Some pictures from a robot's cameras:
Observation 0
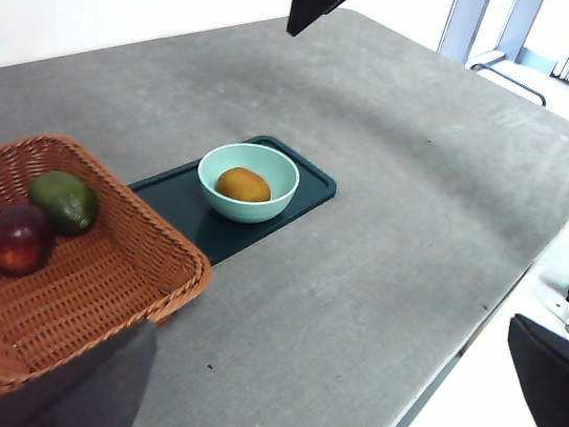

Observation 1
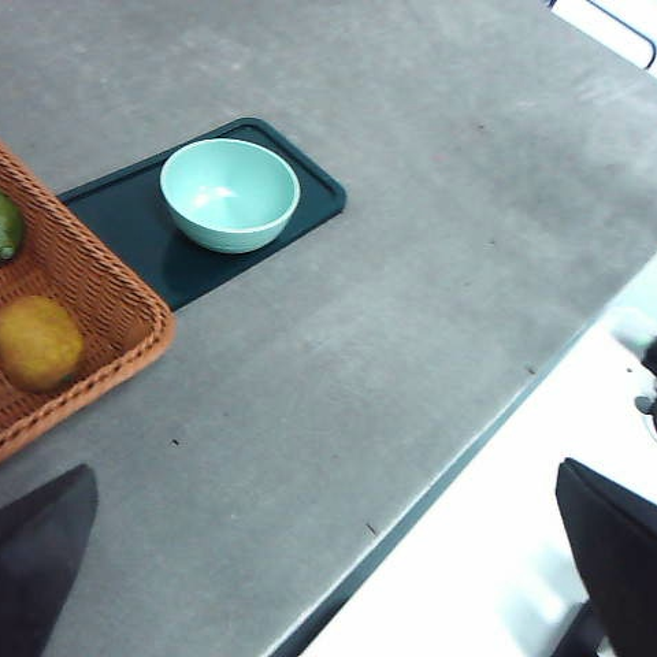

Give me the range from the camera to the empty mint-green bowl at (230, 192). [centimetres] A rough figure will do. 61
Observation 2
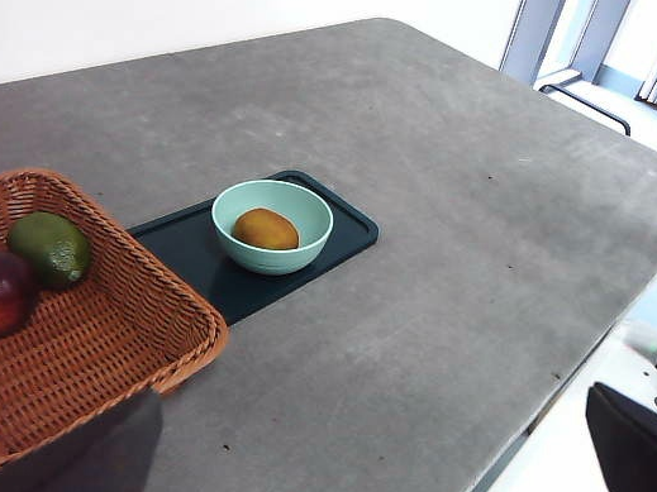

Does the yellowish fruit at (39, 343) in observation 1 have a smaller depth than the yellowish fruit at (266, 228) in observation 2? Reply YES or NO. YES
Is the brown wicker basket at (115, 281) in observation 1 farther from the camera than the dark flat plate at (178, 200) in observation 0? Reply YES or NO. NO
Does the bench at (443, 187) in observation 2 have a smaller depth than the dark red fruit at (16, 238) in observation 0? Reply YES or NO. NO
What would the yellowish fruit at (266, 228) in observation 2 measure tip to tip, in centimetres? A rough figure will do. 7
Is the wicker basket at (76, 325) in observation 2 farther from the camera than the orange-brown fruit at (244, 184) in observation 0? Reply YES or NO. NO
